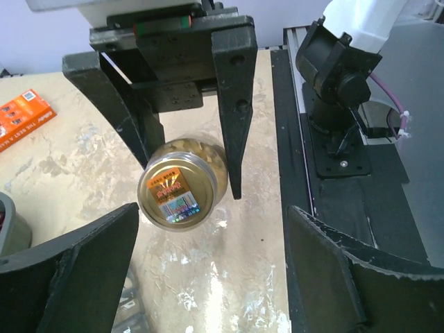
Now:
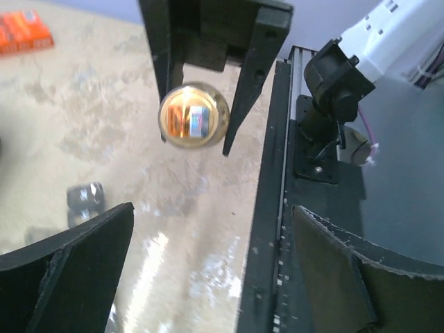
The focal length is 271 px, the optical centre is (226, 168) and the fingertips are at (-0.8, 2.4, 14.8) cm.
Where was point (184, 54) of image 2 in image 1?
[154, 104]
